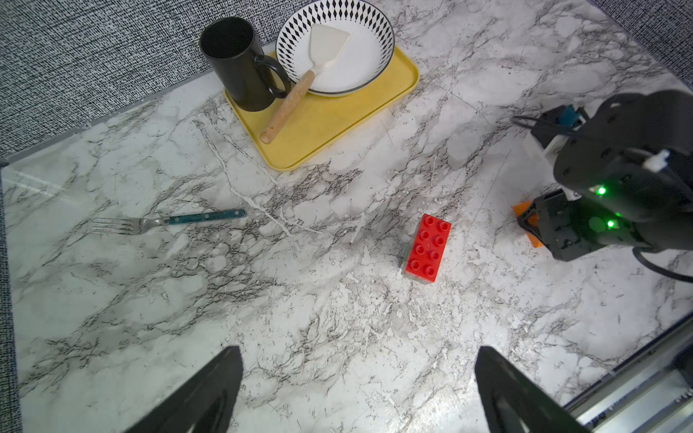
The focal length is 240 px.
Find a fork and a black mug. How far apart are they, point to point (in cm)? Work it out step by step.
Fork: pixel (119, 226), depth ~ 36.9 cm
Black mug: pixel (229, 42), depth ~ 37.1 cm
Gap across the image ~ 31.2 cm
Depth gap = 37.1 - 36.9 = 0.2 cm
Straight-line distance = sqrt(gap across the image**2 + depth gap**2) = sqrt(31.2**2 + 0.2**2) = 31.2 cm
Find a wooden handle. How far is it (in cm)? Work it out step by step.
Location: (299, 91)
Edge pixels: (263, 141), (313, 71)
Size in pixels = sqrt((313 - 263)**2 + (141 - 71)**2) = 86 px
Actual size ~ 13.3 cm
Depth = focal length * actual size / size in pixels = 240 * 13.3 / 86 = 37.1 cm
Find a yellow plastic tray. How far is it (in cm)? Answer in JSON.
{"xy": [323, 118], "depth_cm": 40.8}
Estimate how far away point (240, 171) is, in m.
0.390
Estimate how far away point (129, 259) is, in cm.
35.5
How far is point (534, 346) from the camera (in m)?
0.305
